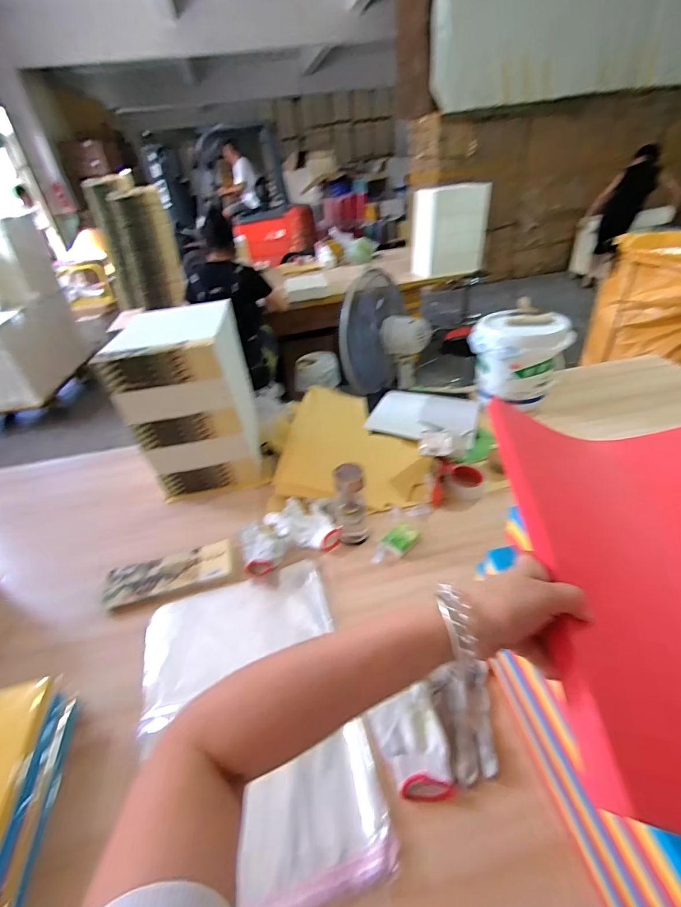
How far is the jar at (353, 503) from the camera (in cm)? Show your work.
Edges: (347, 463), (355, 545)
Real size ≈ 18.4 cm
Apparent size = √((355 − 347)² + (545 − 463)²) = 82 px
Focal length ≈ 400 px
Distance from the camera = focal length × real size / apparent size = 400 × 18.4 / 82 = 89.8 cm
